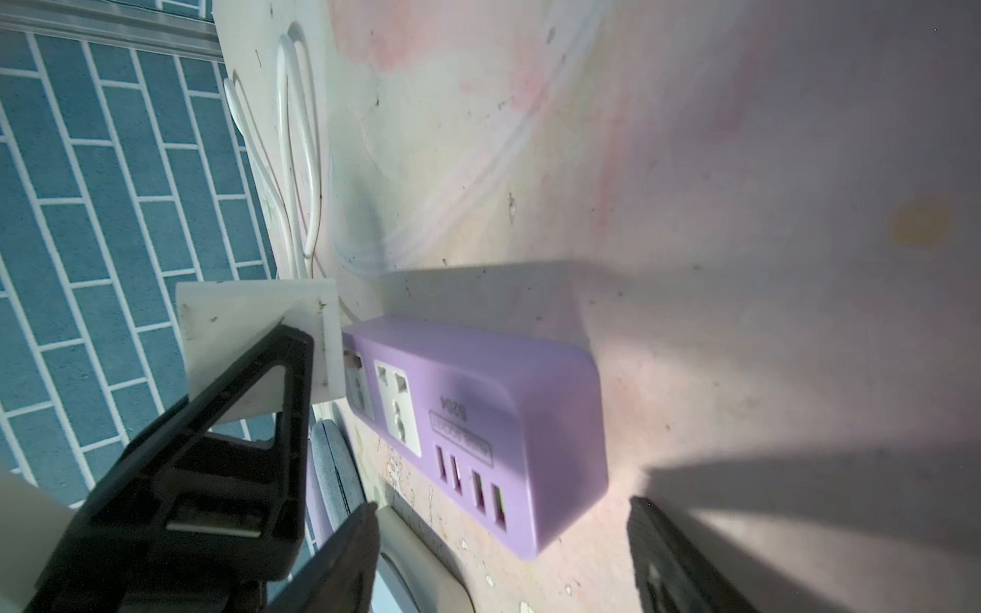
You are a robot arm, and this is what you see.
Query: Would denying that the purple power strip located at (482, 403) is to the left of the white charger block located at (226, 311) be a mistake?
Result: No.
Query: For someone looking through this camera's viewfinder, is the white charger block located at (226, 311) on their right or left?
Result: Left.
